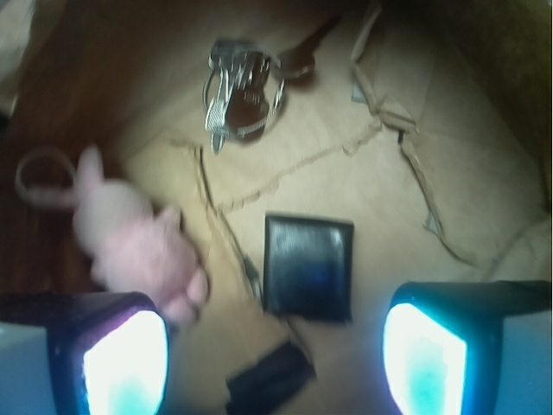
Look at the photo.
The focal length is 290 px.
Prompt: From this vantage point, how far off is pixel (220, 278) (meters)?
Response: ~0.162 meters

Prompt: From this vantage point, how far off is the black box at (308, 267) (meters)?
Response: ~0.136 meters

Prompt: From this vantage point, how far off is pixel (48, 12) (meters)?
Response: ~0.100 meters

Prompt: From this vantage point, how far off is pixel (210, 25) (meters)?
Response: ~0.155 meters

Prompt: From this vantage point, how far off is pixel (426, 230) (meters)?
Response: ~0.145 meters

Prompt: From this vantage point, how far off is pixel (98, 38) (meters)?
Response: ~0.128 meters

